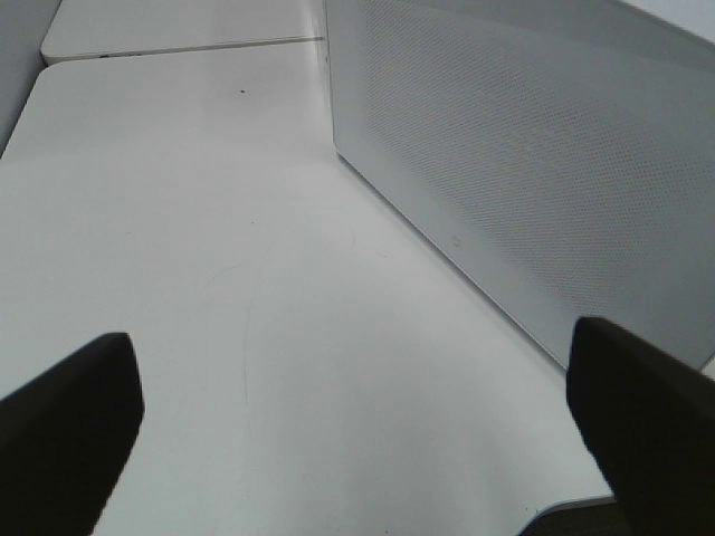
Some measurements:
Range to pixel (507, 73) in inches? 11.9 inches.
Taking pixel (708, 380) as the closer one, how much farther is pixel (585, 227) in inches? 8.4 inches.
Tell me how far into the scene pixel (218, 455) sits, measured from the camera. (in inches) 14.3 inches.
